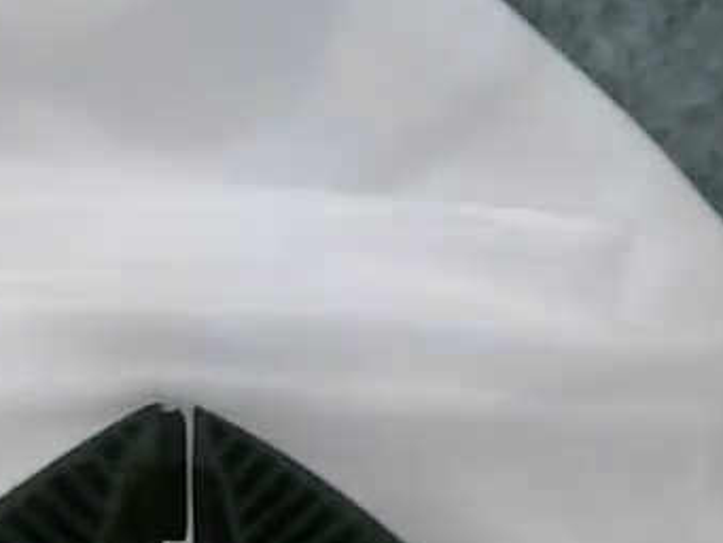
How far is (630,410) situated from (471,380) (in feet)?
0.081

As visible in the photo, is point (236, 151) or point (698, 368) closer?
point (236, 151)

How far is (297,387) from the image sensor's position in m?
0.139

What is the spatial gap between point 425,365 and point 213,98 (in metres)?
0.049

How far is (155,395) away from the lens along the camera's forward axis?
135mm

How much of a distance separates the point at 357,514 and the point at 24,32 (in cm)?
7.1

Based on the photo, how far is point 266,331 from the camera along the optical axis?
135 millimetres

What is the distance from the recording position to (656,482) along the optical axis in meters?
0.153

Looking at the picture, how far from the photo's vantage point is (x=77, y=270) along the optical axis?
128 mm

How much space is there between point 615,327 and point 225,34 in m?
0.069

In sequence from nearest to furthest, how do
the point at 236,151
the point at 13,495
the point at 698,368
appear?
1. the point at 13,495
2. the point at 236,151
3. the point at 698,368

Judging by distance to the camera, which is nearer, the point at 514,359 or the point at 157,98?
the point at 157,98

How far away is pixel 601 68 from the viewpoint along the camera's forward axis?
13.1cm

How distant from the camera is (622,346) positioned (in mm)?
145

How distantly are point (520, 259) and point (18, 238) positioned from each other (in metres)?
0.069

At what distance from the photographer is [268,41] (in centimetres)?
12.3

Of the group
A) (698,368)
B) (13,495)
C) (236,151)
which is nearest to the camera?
(13,495)

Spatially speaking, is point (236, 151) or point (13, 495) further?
point (236, 151)

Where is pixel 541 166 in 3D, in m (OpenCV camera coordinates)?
(0.024, -0.014, 0.134)

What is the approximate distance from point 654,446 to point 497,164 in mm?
52

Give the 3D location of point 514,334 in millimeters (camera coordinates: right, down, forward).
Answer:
(22, 9, 142)

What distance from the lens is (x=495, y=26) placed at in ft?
0.417

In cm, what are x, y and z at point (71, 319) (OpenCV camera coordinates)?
(-4.0, 0.7, 12.9)
